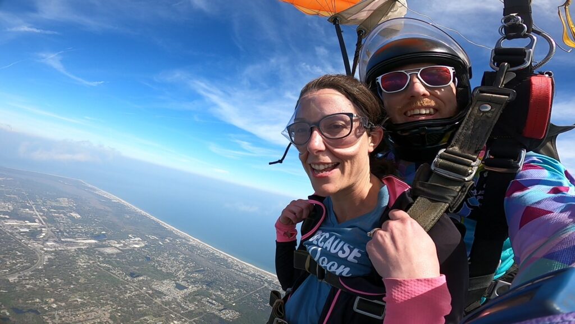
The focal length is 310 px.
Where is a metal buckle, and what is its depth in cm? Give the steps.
Pixel: (453, 174)
Edges: (431, 166), (476, 171)
Size in the image = sqrt((476 - 431)**2 + (171 - 166)**2) = 45 px
Actual size ~ 6.5 cm
Distance from the camera = focal length * actual size / size in the image = 310 * 6.5 / 45 = 44.8 cm
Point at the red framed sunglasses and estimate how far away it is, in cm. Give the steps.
Pixel: (421, 73)
Edges: (376, 82), (454, 73)
Size in the image = sqrt((454 - 376)**2 + (82 - 73)**2) = 79 px
Actual size ~ 15.4 cm
Distance from the camera = focal length * actual size / size in the image = 310 * 15.4 / 79 = 60.4 cm
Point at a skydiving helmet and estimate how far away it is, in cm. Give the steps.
Pixel: (410, 51)
Edges: (401, 18), (432, 158)
Size in the image = sqrt((432 - 401)**2 + (158 - 18)**2) = 143 px
Actual size ~ 29.3 cm
Distance from the camera = focal length * actual size / size in the image = 310 * 29.3 / 143 = 63.5 cm
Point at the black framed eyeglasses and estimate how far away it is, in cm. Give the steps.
Pixel: (327, 129)
Edges: (284, 134), (372, 122)
Size in the image = sqrt((372 - 284)**2 + (134 - 122)**2) = 89 px
Actual size ~ 15.6 cm
Distance from the camera = focal length * actual size / size in the image = 310 * 15.6 / 89 = 54.3 cm
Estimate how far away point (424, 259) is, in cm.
35.0
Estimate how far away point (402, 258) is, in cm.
35.1
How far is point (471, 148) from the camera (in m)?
0.467
